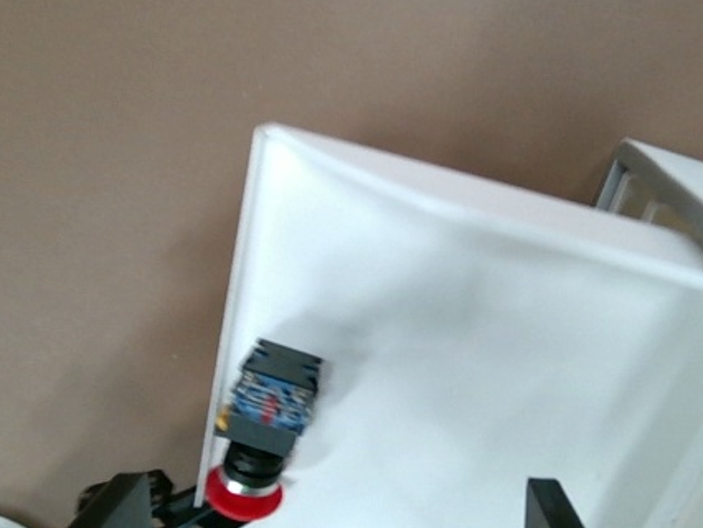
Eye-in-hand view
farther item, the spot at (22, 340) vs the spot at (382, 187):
the spot at (22, 340)
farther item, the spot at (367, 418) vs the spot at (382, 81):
the spot at (382, 81)
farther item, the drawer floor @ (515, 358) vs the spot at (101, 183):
the spot at (101, 183)
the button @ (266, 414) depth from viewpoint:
31.3 centimeters
